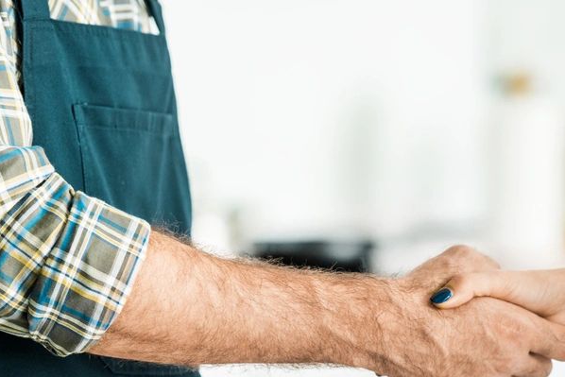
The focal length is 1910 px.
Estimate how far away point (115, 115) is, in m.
1.649
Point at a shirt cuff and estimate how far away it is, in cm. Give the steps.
Location: (88, 277)
Endpoints: (52, 352), (118, 210)
Size in pixels = √((118 − 52)² + (352 − 210)²) = 157 px
Real size ≈ 12.3 cm
Distance = focal length × real size / size in pixels = 1910 × 12.3 / 157 = 149.6 cm
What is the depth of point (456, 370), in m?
1.781
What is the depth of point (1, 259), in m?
1.471
